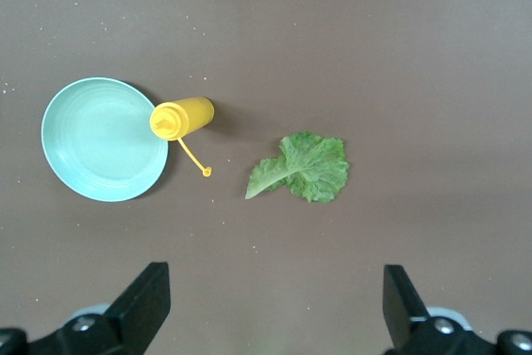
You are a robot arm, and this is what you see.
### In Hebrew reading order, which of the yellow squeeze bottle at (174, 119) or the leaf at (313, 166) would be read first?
the leaf

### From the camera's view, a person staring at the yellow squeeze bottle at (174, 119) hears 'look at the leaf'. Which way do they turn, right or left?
right

